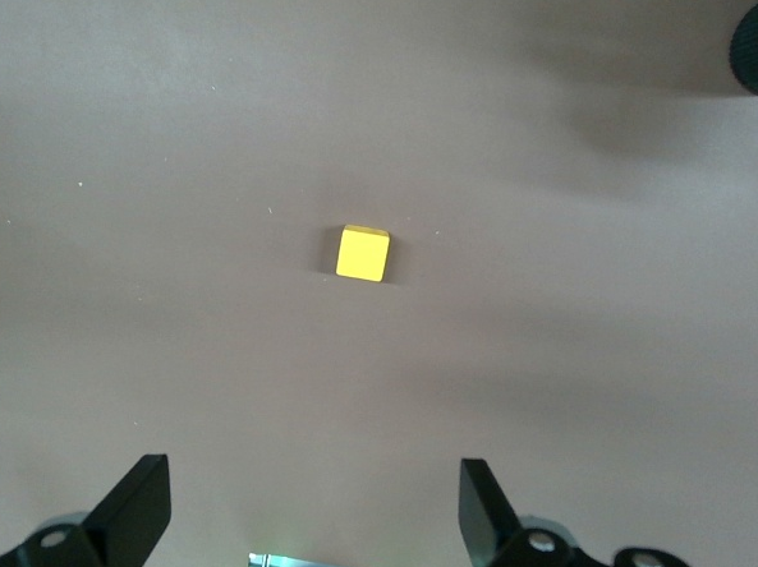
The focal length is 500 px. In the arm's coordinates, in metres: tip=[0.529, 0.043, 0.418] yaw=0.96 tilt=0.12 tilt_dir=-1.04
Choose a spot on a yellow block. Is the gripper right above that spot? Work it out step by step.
Yellow block: pixel (364, 244)
Where the gripper would land: (355, 268)
Gap right in the image ≈ 0.010 m
Gap up in the image ≈ 0.026 m
Image right, in the arm's axes = (cos(yaw), sin(yaw)) = (cos(0.96), sin(0.96)) = (0.574, 0.819)
Image up, in the arm's axes = (-sin(yaw), cos(yaw)) = (-0.819, 0.574)
Move = gap right × image right + gap up × image up = 0.010 × (0.574, 0.819) + 0.026 × (-0.819, 0.574) = (-0.016, 0.023) m
Target = tip + move = (0.529, 0.043) + (-0.016, 0.023) = (0.513, 0.066) m
Distance to move = √((-0.016)² + 0.023²) = 0.028 m
Lined up (within 0.02 m)? 0.028 ≥ 0.02, so no
